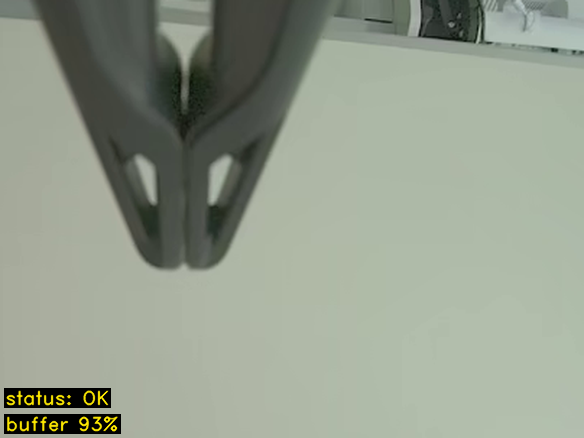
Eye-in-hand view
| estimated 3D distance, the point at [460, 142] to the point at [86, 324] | 51.9 centimetres |
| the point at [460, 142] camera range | 94.1 centimetres |
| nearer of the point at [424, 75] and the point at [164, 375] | The point at [164, 375] |
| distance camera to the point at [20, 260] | 76.6 centimetres |
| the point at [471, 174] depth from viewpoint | 91.4 centimetres |
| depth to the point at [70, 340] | 71.8 centimetres |
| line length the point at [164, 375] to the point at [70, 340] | 10.9 centimetres |
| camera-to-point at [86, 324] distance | 73.0 centimetres |
